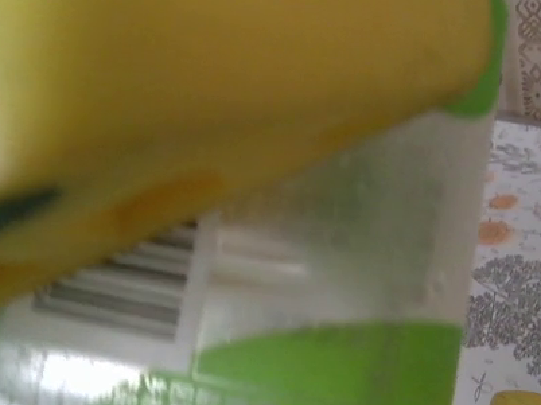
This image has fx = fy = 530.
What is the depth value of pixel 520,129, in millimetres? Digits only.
525
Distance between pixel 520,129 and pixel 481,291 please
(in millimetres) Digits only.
211
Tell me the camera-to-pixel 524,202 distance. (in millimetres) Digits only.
443
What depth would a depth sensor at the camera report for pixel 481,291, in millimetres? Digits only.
386
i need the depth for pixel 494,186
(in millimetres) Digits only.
471
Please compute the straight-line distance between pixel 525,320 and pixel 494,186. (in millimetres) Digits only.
149
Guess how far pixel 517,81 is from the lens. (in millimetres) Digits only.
554
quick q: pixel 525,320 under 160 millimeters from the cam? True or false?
false
